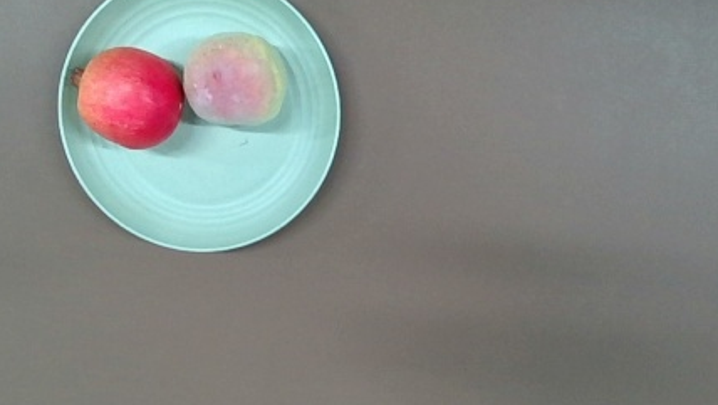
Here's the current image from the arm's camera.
[request] Hey, how wide's the paler peach in meters? Answer in a sentence.
[reply] To grasp the paler peach, the gripper must open about 0.077 metres.
[request] Width across the red apple, please. Use meters. Answer in a sentence.
[reply] In reality, the red apple is 0.080 metres wide.
[request] Any idea how far the red apple seen at (130, 96) is from the green plate seen at (207, 194) in meters? Answer in a sentence.
[reply] Measured point to point, the red apple and the green plate are 0.113 metres apart.
[request] Can you tell me which is farther away, the paler peach or the green plate? Answer in a sentence.
[reply] From the camera's viewpoint, the farther of the paler peach and the green plate is the green plate.
